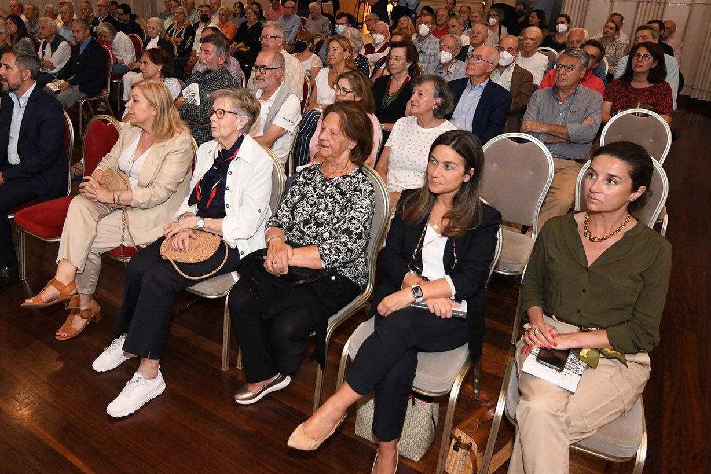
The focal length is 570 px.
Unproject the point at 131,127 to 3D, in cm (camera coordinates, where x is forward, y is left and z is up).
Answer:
(304, 127, 62)

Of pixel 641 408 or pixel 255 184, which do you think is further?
pixel 255 184

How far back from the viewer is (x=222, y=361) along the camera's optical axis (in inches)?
112

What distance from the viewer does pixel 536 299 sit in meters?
2.25

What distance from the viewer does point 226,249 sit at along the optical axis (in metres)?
2.64

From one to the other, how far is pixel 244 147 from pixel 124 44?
5.71 m

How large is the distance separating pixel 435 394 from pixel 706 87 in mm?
9588

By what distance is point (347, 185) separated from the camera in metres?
2.46

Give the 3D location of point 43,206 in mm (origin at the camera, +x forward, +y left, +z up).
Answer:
(3101, 1819, 177)

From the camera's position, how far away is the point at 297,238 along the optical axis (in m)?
2.53

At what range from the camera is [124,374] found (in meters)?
2.75

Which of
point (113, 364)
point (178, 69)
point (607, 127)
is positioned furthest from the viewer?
point (178, 69)

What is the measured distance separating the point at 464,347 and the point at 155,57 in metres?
3.18

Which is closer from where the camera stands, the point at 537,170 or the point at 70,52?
the point at 537,170

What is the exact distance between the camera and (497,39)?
8112mm

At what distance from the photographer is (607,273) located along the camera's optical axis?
6.95 ft

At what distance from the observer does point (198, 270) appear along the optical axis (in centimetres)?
257

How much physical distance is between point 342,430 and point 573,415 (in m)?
1.04

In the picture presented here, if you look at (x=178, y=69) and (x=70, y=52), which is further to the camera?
(x=178, y=69)

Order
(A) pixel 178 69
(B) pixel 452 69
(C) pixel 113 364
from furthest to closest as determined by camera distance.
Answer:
(A) pixel 178 69, (B) pixel 452 69, (C) pixel 113 364

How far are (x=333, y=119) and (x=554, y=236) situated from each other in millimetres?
980

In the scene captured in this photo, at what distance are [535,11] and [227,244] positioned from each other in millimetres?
8660

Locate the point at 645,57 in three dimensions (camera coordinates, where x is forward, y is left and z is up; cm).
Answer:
(461, -223, 141)
